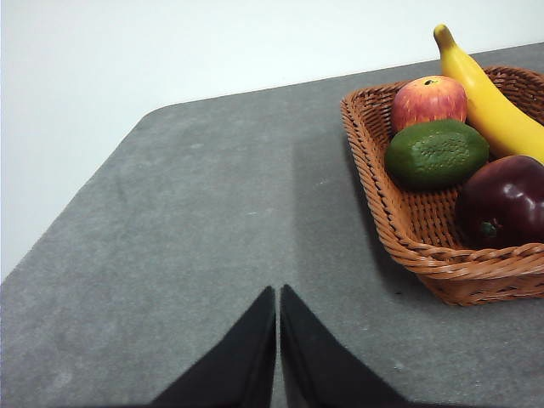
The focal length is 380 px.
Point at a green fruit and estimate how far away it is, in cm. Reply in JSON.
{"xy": [433, 155], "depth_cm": 30.7}
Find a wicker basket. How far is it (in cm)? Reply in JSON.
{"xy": [494, 269], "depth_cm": 19.1}
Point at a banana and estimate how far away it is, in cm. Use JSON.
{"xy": [511, 131], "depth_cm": 32.5}
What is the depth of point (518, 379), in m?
0.202
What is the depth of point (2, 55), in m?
0.676
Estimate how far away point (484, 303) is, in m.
0.244
